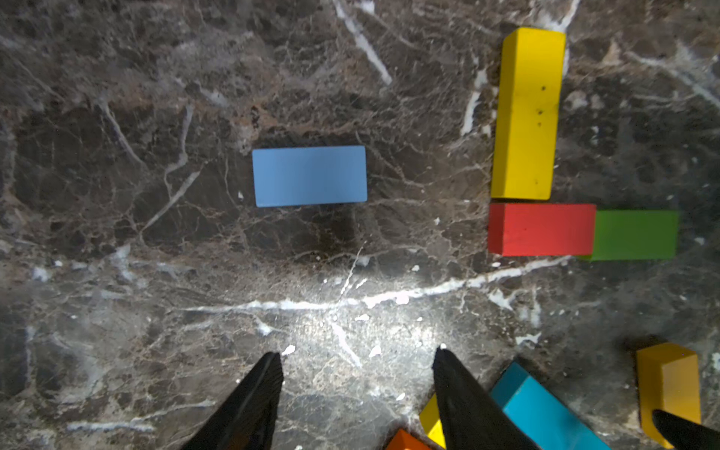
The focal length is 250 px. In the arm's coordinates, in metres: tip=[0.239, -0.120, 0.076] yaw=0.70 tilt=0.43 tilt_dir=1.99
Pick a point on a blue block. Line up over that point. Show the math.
Blue block: pixel (313, 175)
Going straight down, the gripper lands at: (342, 299)
Gap right in the image ≈ -0.015 m
Gap up in the image ≈ 0.070 m
Image right, in the arm's axes = (cos(yaw), sin(yaw)) = (cos(0.70), sin(0.70)) = (0.765, 0.644)
Image up, in the arm's axes = (-sin(yaw), cos(yaw)) = (-0.644, 0.765)
Move = gap right * image right + gap up * image up = -0.015 * (0.765, 0.644) + 0.070 * (-0.644, 0.765) = (-0.057, 0.044) m
Target = tip + move = (0.239, -0.120) + (-0.057, 0.044) = (0.182, -0.076) m
Distance to move = sqrt((-0.057)^2 + 0.044^2) = 0.072 m
Lined up already (within 0.02 m)? 0.072 >= 0.02, so no
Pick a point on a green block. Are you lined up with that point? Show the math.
Green block: pixel (633, 235)
Going straight down, the gripper lands at: (342, 299)
Gap right in the image ≈ 0.181 m
Gap up in the image ≈ 0.036 m
Image right, in the arm's axes = (cos(yaw), sin(yaw)) = (cos(0.70), sin(0.70)) = (0.765, 0.644)
Image up, in the arm's axes = (-sin(yaw), cos(yaw)) = (-0.644, 0.765)
Move = gap right * image right + gap up * image up = 0.181 * (0.765, 0.644) + 0.036 * (-0.644, 0.765) = (0.115, 0.144) m
Target = tip + move = (0.239, -0.120) + (0.115, 0.144) = (0.354, 0.024) m
Distance to move = sqrt(0.115^2 + 0.144^2) = 0.184 m
Lined up (within 0.02 m)? 0.184 >= 0.02, so no
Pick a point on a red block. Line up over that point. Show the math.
Red block: pixel (528, 228)
Going straight down, the gripper lands at: (342, 299)
Gap right in the image ≈ 0.110 m
Gap up in the image ≈ 0.041 m
Image right, in the arm's axes = (cos(yaw), sin(yaw)) = (cos(0.70), sin(0.70)) = (0.765, 0.644)
Image up, in the arm's axes = (-sin(yaw), cos(yaw)) = (-0.644, 0.765)
Move = gap right * image right + gap up * image up = 0.110 * (0.765, 0.644) + 0.041 * (-0.644, 0.765) = (0.058, 0.102) m
Target = tip + move = (0.239, -0.120) + (0.058, 0.102) = (0.297, -0.018) m
Distance to move = sqrt(0.058^2 + 0.102^2) = 0.117 m
Lined up already (within 0.02 m)? 0.117 >= 0.02, so no
